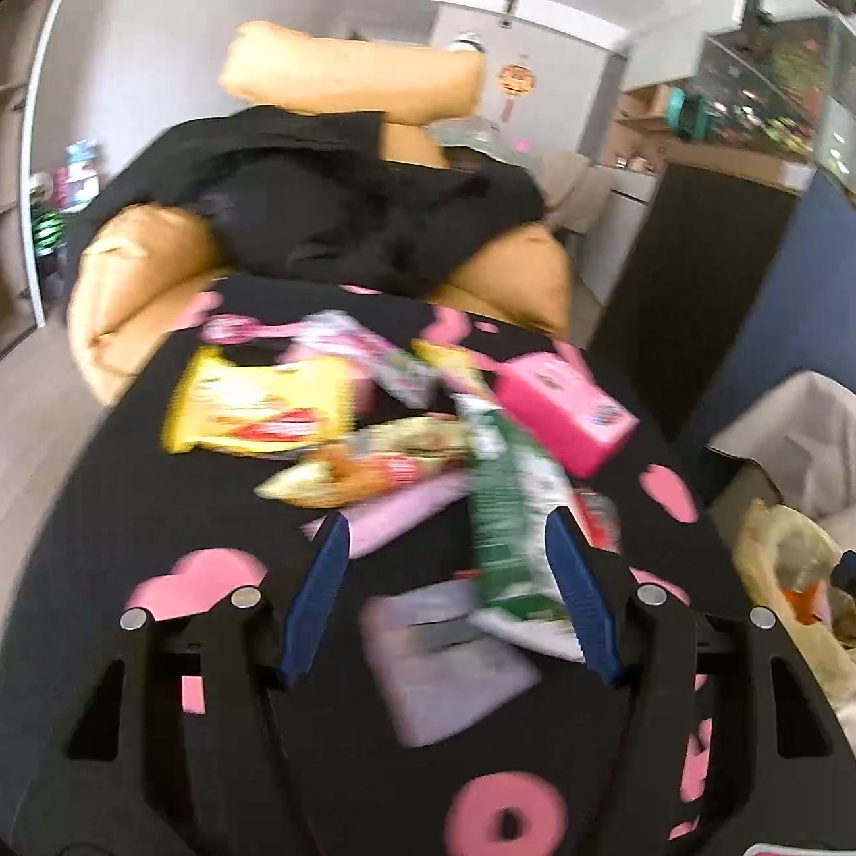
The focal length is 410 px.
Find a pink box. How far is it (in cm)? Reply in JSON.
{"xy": [571, 417], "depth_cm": 30.9}
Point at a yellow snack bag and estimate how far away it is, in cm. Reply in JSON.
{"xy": [224, 405], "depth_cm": 23.9}
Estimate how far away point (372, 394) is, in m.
0.302
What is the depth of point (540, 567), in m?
0.170
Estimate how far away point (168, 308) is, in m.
0.411
